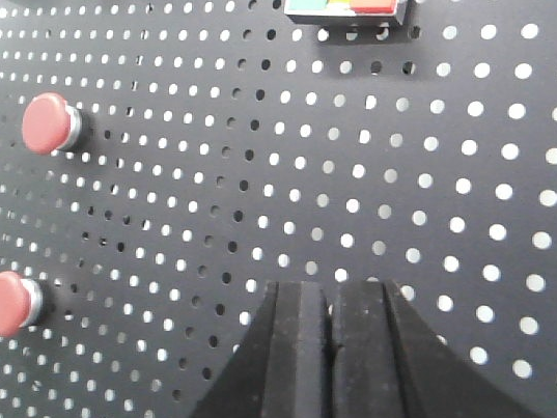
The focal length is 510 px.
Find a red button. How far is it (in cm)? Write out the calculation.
Pixel: (47, 120)
Edge pixels: (46, 93), (46, 154)
Apparent size = 154 - 93 = 61 px
Actual size: about 3.7 cm
Distance from the camera = focal length * actual size / apparent size = 510 * 3.7 / 61 = 30.9 cm
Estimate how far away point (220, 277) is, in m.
0.262
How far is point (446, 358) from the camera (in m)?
0.081
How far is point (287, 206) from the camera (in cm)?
24.9
